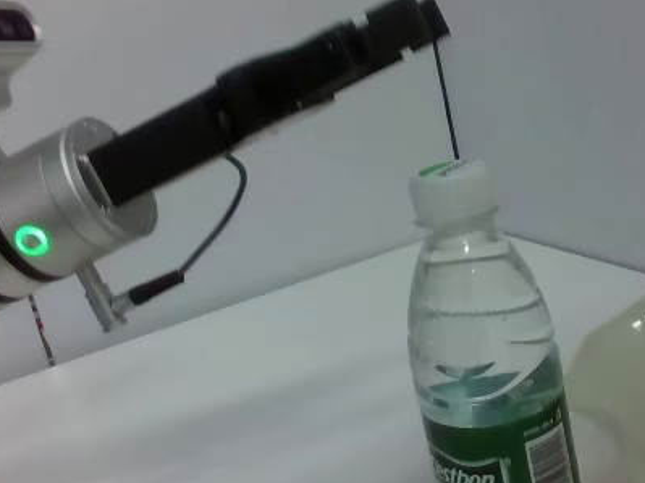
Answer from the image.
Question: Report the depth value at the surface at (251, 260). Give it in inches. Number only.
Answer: 35.2

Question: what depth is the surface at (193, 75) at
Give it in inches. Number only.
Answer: 33.2

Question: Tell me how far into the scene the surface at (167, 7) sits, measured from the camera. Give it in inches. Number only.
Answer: 32.4

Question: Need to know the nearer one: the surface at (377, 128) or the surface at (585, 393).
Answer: surface at (585, 393)

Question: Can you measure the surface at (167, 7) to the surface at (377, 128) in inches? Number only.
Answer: 8.7

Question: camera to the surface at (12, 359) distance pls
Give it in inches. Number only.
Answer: 32.6

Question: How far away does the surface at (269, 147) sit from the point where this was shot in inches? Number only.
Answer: 34.6

